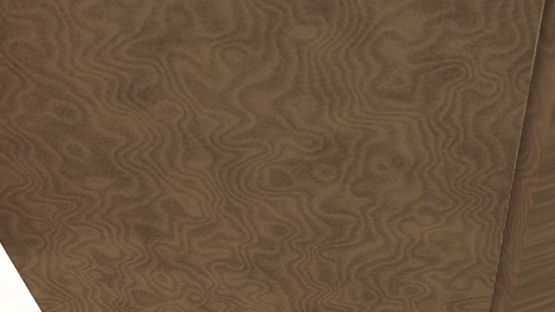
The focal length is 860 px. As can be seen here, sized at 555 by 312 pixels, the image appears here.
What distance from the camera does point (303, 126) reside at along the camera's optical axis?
0.273 meters

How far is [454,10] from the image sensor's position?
9.10 inches

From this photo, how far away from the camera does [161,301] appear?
36.6cm

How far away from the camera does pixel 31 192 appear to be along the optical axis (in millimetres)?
314

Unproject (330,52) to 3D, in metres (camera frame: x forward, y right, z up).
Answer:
(0.247, 0.015, 0.030)

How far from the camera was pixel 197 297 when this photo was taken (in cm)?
36.1

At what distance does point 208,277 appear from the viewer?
13.69 inches

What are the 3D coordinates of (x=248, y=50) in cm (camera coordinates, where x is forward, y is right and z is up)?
(25.0, -0.8, 3.1)

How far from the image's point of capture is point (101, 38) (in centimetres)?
25.2

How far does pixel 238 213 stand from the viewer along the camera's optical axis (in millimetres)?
312

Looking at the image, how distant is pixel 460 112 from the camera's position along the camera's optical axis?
10.30 inches
